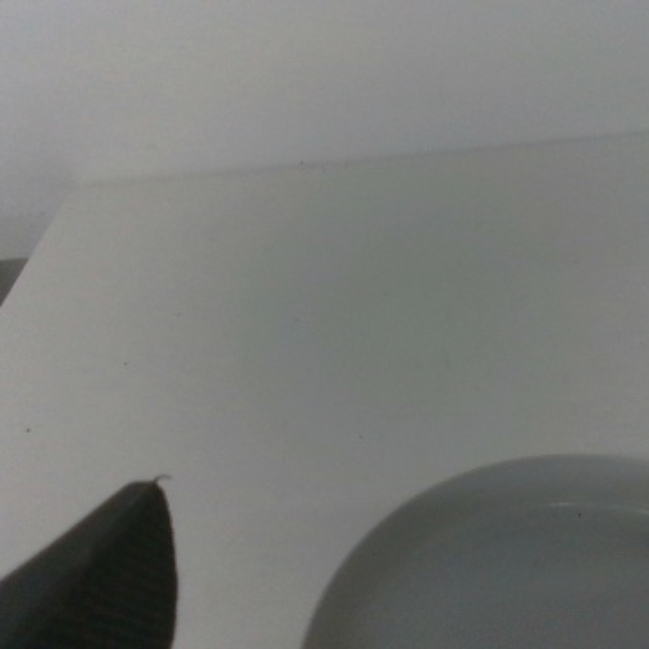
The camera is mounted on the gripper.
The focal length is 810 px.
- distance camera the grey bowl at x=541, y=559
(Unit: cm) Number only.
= 29.4
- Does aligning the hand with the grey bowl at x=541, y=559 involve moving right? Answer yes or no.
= Yes
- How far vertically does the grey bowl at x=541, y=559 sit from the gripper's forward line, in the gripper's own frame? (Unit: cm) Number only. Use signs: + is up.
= -11.6
